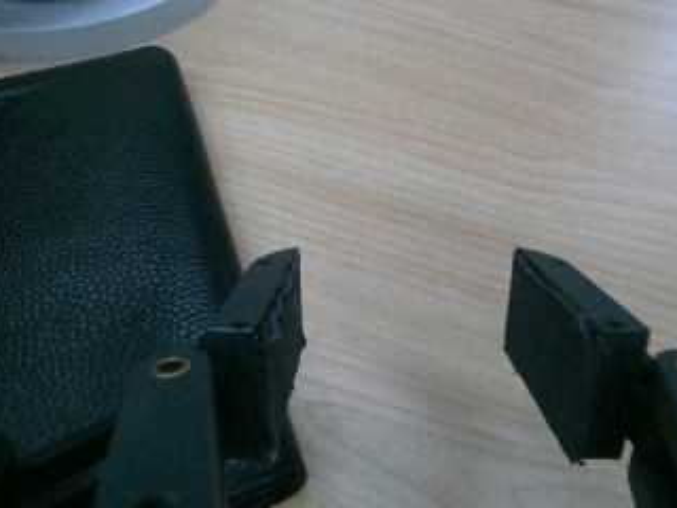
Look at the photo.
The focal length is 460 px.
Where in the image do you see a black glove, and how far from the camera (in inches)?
No black glove visible.
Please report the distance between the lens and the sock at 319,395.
Sock not visible.
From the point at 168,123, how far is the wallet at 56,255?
2.5 inches.
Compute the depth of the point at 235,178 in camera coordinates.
7.1 inches.
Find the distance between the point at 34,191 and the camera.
6.2 inches.
